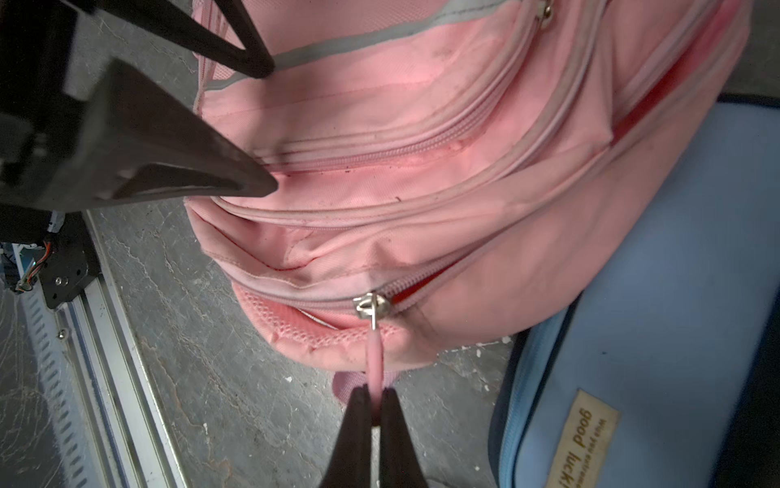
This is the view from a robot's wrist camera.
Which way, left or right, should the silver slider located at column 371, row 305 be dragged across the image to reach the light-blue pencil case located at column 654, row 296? right
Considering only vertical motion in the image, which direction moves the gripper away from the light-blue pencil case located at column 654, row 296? down
